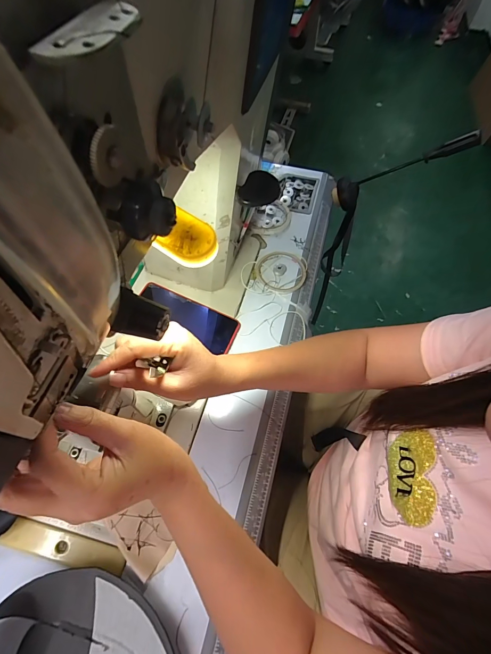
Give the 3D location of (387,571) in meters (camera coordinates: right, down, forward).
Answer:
(0.106, 0.184, 0.233)

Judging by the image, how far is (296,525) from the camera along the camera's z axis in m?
0.50

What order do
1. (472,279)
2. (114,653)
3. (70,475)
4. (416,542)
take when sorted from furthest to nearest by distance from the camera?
(472,279) → (114,653) → (416,542) → (70,475)

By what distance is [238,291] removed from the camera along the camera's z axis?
0.55 m

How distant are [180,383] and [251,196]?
223mm

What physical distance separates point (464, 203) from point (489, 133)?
49.2 cm

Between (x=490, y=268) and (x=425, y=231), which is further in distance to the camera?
(x=425, y=231)

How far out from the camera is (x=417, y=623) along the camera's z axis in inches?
7.70

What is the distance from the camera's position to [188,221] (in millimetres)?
224

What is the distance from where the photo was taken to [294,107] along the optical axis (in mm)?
2156

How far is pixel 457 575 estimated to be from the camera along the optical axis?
20.2 cm

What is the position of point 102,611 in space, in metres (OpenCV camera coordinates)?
(-0.149, 0.297, 0.325)

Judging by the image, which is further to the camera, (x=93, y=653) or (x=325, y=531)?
(x=325, y=531)

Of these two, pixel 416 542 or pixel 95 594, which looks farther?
pixel 95 594

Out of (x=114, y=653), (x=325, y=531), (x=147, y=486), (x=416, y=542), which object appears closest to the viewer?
(x=147, y=486)

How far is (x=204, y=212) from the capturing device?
380mm

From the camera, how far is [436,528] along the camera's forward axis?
9.24 inches

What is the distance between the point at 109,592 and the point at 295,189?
0.72 m

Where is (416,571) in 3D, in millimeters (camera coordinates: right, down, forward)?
(121, 173, 219)

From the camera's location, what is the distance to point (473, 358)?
283 millimetres

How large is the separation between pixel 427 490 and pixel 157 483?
0.22 m

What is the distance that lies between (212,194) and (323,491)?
0.44 m

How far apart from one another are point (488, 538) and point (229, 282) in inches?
17.74
